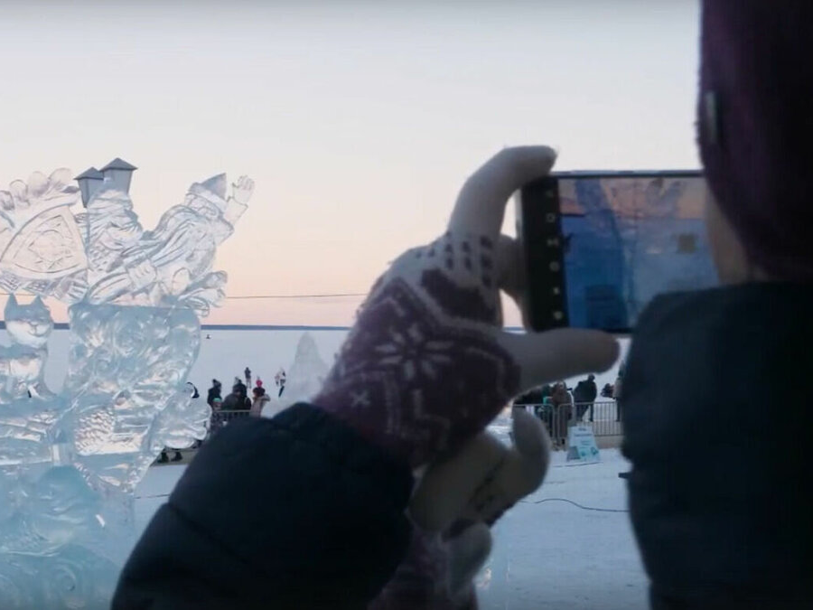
I'd like the distance from the camera to the smartphone. 109.6 cm
